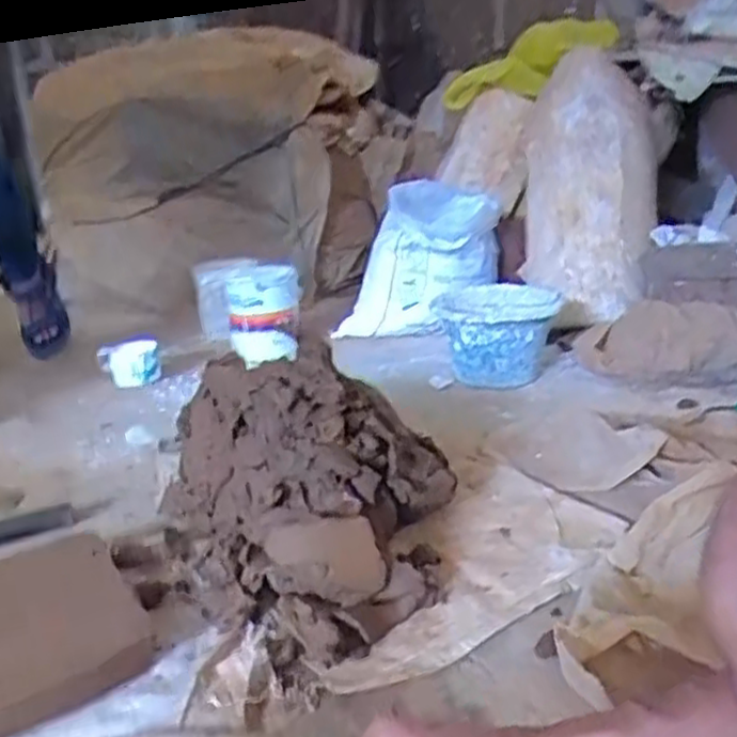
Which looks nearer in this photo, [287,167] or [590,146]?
[590,146]

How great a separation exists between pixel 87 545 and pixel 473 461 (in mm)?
554

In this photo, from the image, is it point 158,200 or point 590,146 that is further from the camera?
point 158,200

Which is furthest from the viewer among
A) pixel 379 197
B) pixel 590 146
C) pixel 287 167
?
pixel 379 197

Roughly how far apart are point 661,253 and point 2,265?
1.44 m

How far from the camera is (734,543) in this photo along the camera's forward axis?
0.731ft

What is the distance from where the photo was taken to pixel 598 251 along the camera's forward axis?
5.564 ft

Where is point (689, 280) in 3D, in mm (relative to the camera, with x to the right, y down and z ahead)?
(650, -178, 1584)

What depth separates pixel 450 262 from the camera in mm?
1696

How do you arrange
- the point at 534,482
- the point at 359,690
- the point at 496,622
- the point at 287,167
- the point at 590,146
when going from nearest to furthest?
the point at 359,690, the point at 496,622, the point at 534,482, the point at 590,146, the point at 287,167

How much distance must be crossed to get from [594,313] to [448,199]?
1.502 ft

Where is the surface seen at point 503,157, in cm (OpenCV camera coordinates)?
(34.3, -53.6, 198.9)

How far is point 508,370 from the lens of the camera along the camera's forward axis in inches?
57.67

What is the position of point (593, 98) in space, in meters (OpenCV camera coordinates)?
(0.497, -0.596, 1.729)

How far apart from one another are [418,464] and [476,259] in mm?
893

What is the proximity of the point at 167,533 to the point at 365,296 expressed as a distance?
2.986 ft

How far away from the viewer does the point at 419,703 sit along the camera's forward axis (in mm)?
742

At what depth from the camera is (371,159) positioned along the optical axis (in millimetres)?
2716

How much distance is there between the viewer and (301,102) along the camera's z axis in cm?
207.5

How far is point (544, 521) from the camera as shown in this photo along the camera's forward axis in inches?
39.62

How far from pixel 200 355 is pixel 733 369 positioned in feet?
3.70

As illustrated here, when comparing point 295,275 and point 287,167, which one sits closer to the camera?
point 295,275

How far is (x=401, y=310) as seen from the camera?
183.0 cm
